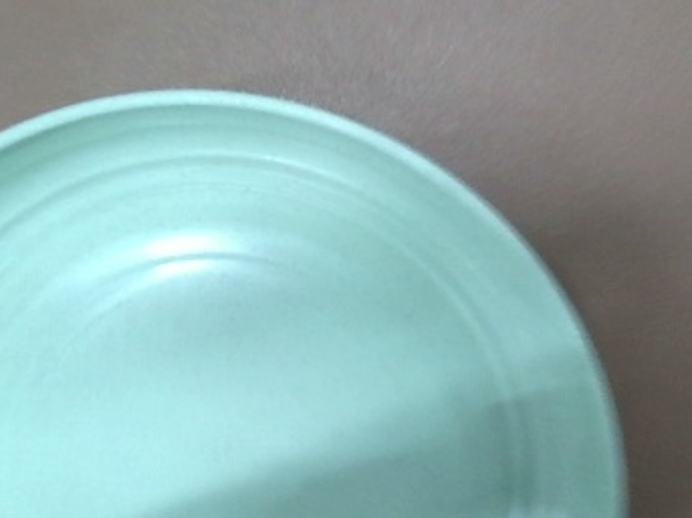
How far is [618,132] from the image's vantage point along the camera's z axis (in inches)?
7.73

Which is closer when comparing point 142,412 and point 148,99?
point 148,99

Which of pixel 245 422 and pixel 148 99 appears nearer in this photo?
pixel 148 99

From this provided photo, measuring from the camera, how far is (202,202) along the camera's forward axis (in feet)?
0.634

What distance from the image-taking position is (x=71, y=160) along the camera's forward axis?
18.8 cm

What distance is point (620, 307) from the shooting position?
0.656 ft

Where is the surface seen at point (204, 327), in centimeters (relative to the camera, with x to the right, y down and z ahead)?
(-3.5, 1.7, 19.9)

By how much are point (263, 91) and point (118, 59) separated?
3.7cm

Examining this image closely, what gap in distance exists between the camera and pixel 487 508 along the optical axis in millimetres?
196

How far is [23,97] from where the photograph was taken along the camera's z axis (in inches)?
8.01

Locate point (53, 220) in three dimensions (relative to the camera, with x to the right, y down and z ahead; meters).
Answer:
(-0.071, -0.009, 0.193)

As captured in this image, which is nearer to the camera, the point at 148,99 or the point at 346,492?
the point at 148,99

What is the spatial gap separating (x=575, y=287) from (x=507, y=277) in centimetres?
2.9

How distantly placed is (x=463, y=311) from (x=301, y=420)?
1.97 inches

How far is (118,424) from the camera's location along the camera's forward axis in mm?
201

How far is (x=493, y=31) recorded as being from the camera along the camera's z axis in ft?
0.643

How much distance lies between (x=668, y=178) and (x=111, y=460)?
16.0 centimetres

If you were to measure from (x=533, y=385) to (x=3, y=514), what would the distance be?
0.458 ft

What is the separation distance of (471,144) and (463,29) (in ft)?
0.093

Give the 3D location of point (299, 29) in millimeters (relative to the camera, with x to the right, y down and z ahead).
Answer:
(-11, -57, 198)

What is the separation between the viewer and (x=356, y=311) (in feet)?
0.643
